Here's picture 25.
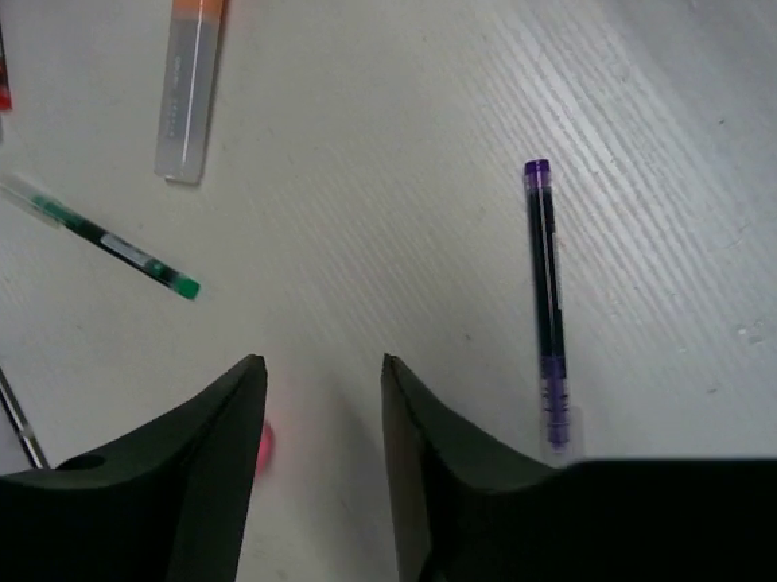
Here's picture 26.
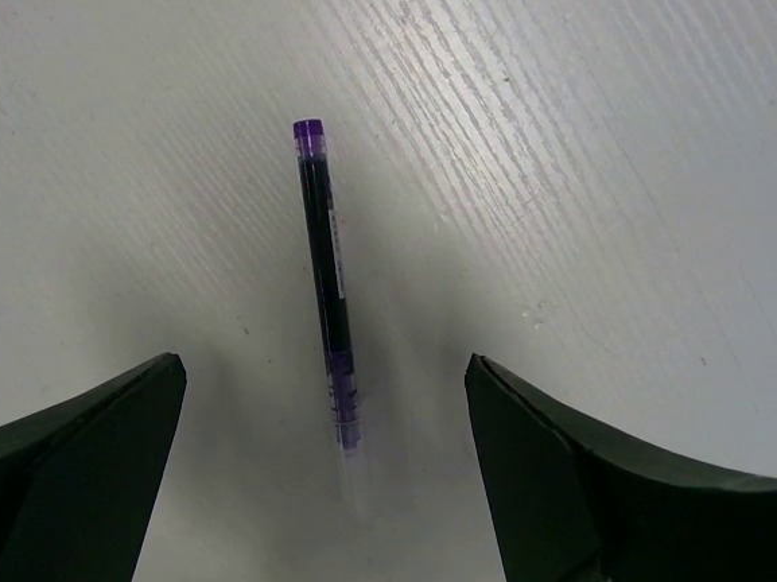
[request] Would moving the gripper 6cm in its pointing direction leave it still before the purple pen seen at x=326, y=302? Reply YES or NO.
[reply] NO.
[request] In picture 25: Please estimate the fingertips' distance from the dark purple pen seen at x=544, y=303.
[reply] 10.5cm.
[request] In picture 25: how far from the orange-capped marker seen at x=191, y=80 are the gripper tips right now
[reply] 16.8cm.
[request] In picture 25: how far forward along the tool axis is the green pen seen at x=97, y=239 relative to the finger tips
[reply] 12.0cm.
